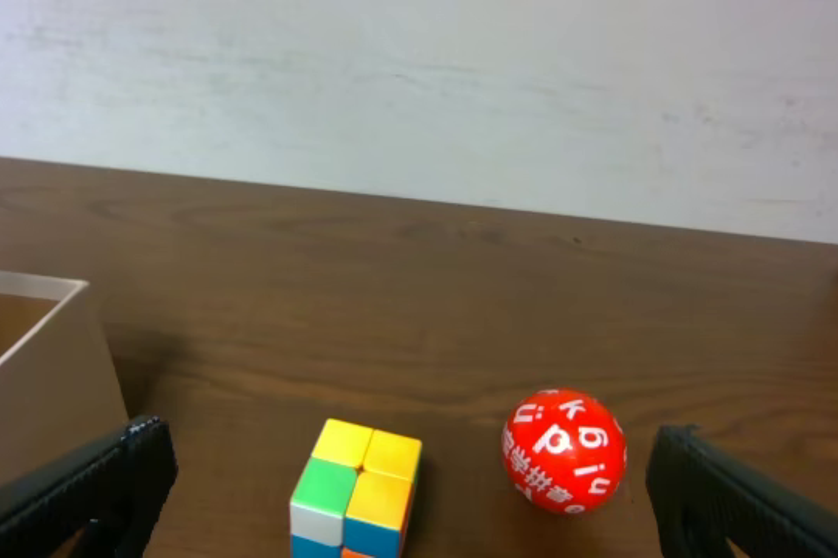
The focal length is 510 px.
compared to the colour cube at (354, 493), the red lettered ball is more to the right in this shot.
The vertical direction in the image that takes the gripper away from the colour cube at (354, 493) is up.
